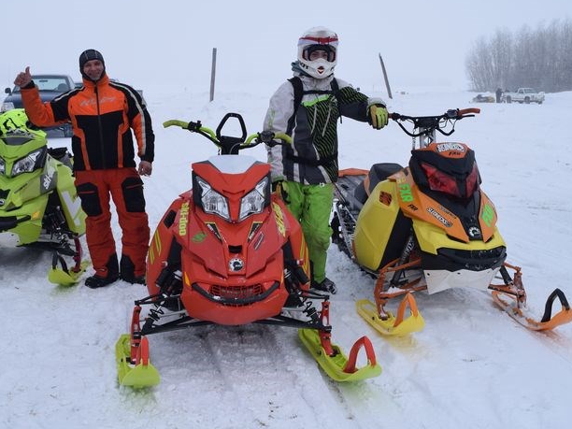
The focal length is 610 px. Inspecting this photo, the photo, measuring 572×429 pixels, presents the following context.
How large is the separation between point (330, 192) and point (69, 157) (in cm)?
314

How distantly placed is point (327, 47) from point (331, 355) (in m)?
2.31

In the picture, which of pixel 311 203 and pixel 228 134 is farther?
pixel 228 134

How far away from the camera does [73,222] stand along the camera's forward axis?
5.72 m

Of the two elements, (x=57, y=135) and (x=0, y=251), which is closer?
(x=0, y=251)

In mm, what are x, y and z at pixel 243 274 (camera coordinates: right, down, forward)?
(-236, 331, 3377)

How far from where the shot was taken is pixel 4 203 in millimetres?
5104

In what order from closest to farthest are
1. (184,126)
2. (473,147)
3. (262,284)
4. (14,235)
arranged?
(262,284)
(184,126)
(14,235)
(473,147)

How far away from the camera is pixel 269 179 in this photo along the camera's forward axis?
149 inches

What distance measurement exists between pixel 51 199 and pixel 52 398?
2.81 m

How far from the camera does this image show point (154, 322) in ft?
13.3

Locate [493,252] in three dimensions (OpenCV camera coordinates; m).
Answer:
(1.37, 0.25, 4.12)

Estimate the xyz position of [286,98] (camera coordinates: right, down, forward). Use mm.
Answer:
(3, -891, 4680)

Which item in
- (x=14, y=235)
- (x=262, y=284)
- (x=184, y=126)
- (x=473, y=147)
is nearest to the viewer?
(x=262, y=284)

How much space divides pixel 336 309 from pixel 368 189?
1189mm

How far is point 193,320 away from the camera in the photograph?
3.69m

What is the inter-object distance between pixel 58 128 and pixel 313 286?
42.4ft

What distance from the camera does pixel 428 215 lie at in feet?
14.0

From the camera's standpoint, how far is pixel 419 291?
4.72 meters

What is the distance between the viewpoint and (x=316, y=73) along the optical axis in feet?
15.2

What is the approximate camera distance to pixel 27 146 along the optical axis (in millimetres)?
5444

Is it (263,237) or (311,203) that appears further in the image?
(311,203)

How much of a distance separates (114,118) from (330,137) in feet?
5.78
